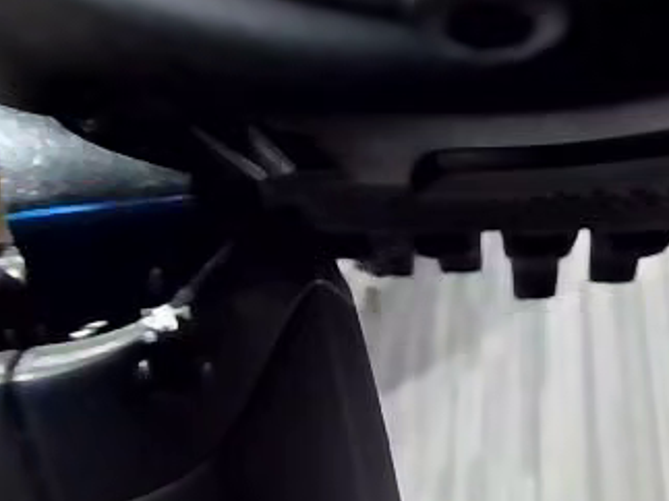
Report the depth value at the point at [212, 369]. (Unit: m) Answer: 0.056
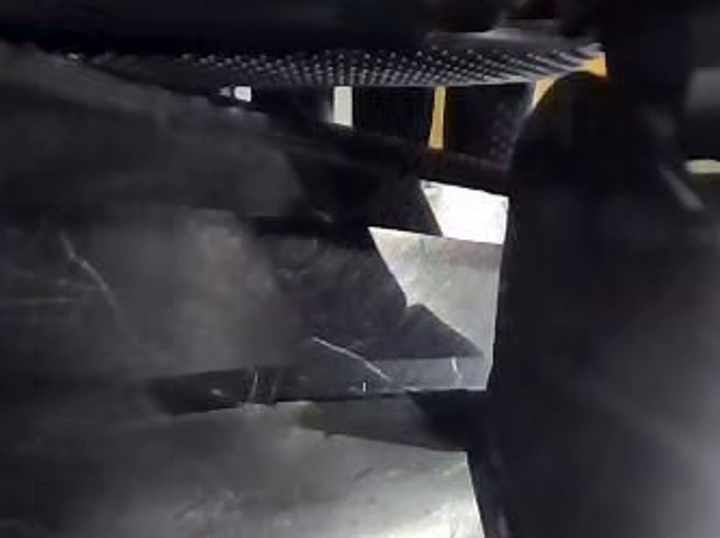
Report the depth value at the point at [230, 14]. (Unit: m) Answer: 0.059
